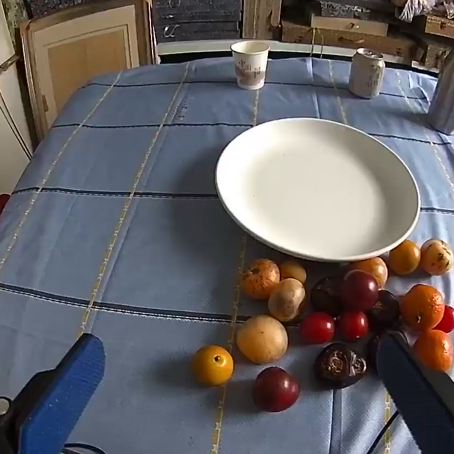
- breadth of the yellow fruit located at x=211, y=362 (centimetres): 3.5
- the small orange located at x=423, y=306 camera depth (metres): 0.273
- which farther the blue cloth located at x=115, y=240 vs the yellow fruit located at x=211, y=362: blue cloth
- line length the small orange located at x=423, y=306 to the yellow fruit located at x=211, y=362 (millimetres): 200
